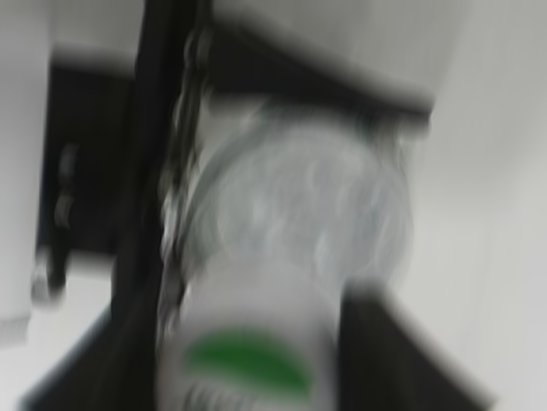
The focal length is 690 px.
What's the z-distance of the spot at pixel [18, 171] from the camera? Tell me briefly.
Estimated at 140 mm.
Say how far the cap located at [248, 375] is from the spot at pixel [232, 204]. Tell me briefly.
Approximately 58 mm.
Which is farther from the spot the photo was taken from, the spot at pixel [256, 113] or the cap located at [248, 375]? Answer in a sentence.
The spot at pixel [256, 113] is further away.
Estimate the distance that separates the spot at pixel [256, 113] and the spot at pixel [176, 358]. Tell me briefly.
roughly 174 mm
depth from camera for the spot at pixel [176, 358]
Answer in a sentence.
The spot at pixel [176, 358] sits about 115 mm away.
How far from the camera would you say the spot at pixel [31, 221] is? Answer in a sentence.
I'd estimate 144 mm.
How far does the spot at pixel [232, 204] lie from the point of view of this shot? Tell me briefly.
About 164 mm.
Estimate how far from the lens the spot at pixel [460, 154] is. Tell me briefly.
Looks like 268 mm.
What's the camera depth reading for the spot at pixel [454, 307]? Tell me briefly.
Around 286 mm.
